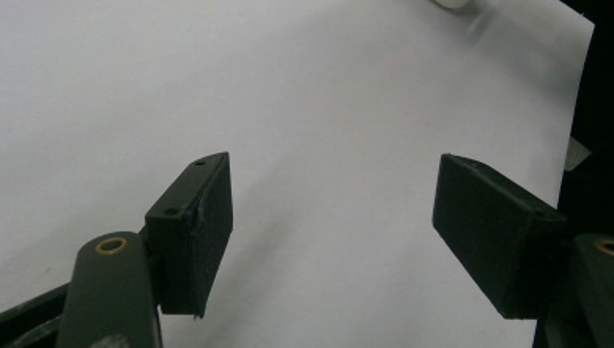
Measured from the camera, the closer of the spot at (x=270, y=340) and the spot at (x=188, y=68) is the spot at (x=270, y=340).
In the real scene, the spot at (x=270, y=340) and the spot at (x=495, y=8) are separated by 405 mm, point to point.
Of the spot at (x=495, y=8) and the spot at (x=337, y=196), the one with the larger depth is the spot at (x=495, y=8).
